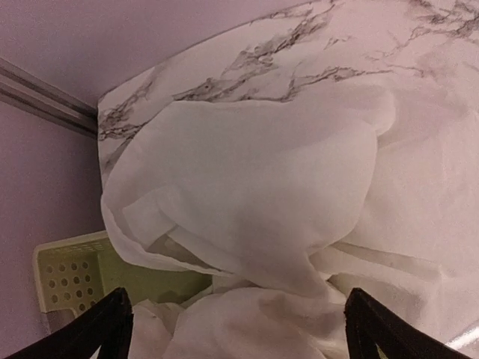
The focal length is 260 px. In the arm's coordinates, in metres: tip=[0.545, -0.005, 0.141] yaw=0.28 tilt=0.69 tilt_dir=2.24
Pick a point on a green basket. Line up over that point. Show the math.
Green basket: pixel (77, 269)
Going straight down, the gripper lands at: (258, 287)
Error right in the image ≈ -0.201 m
Error up in the image ≈ -0.021 m (measured parallel to the ground, though from here the point appears above the landing spot)
Image right, in the arm's axes = (cos(yaw), sin(yaw)) = (cos(0.28), sin(0.28)) = (0.961, 0.276)
Image up, in the arm's axes = (-sin(yaw), cos(yaw)) = (-0.276, 0.961)
Move = error right · image right + error up · image up = -0.201 · (0.961, 0.276) + (-0.021) · (-0.276, 0.961) = (-0.187, -0.076) m
Goal = tip + move = (0.545, -0.005) + (-0.187, -0.076) = (0.358, -0.081) m
Distance to move = √((-0.187)² + (-0.076)²) = 0.202 m
Lined up to begin with (within 0.02 m)? 0.202 ≥ 0.02, so no
